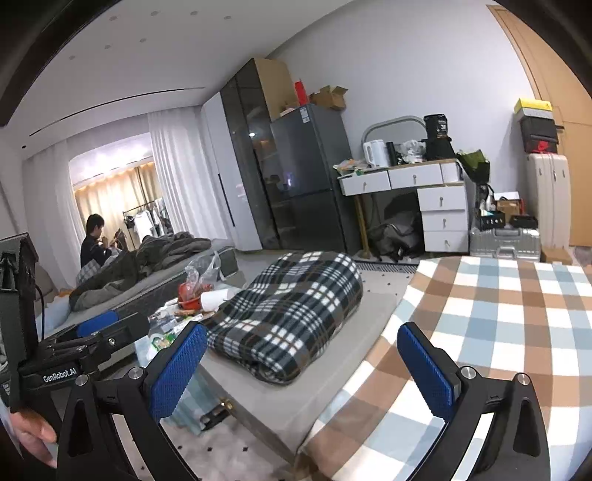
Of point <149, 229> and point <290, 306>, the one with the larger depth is point <149, 229>.
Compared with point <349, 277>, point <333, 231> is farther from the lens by 4.7ft.
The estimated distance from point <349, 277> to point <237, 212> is 8.3ft.
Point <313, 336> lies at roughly 1.1ft from the camera.
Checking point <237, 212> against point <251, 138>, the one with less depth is point <251, 138>.
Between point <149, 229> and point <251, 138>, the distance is 8.4ft.
